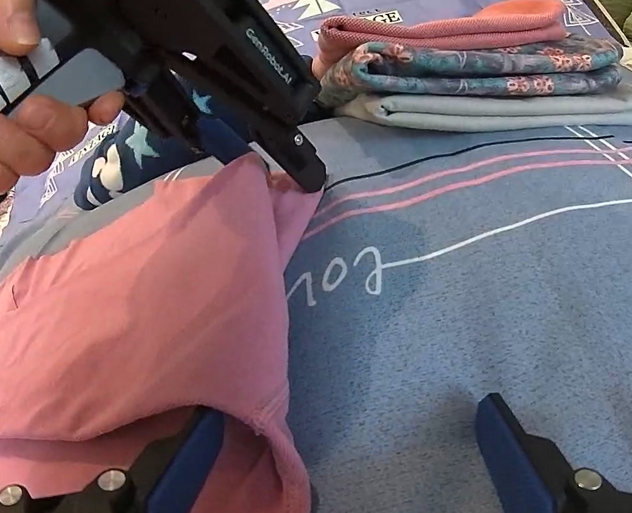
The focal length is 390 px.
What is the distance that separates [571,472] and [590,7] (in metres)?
0.92

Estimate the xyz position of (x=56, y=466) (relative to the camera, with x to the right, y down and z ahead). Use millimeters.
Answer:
(-119, 88, 126)

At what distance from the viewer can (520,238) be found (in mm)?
146

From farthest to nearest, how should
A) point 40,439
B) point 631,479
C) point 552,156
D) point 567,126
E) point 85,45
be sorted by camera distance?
point 567,126 > point 552,156 > point 40,439 > point 85,45 > point 631,479

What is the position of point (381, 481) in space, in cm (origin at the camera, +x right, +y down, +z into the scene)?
(1.8, 6.2, 9.4)

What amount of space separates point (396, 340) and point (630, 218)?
13.0cm

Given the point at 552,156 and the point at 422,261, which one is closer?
the point at 422,261

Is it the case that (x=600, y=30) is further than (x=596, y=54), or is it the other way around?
(x=600, y=30)

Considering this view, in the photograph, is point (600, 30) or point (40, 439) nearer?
point (40, 439)

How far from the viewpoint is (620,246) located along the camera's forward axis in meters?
0.13

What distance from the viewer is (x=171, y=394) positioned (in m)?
0.11

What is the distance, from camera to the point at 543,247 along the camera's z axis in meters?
0.14

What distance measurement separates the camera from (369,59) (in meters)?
0.19

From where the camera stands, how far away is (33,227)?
594 millimetres

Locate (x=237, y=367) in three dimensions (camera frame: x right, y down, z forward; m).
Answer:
(-0.025, 0.034, 0.116)

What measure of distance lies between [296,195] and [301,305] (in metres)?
0.07

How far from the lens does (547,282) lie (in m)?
0.13

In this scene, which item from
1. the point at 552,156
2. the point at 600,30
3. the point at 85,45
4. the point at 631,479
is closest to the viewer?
the point at 631,479

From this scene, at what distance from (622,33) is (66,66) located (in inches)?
36.22

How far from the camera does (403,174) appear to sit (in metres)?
0.20

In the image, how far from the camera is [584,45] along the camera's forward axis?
212mm

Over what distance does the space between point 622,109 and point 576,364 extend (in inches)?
9.07

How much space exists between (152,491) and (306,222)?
0.14 meters
